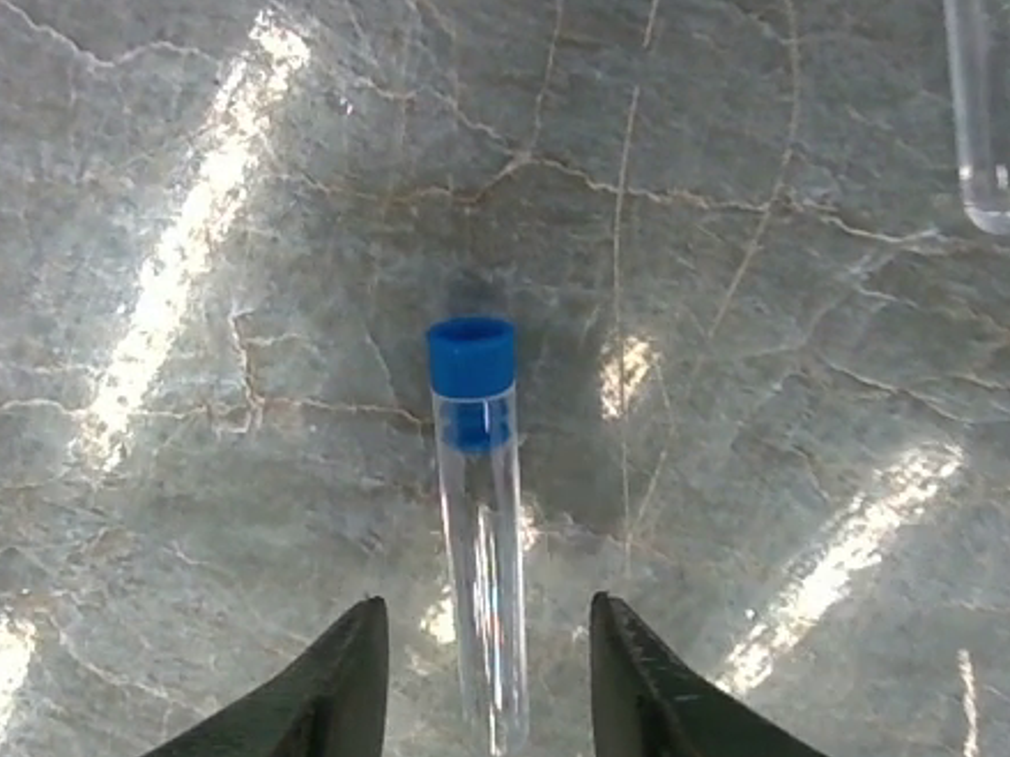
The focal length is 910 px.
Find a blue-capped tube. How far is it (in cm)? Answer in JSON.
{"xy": [472, 350], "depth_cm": 13.0}
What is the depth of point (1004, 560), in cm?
16.8
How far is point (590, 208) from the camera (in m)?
0.133
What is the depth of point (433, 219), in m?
0.132
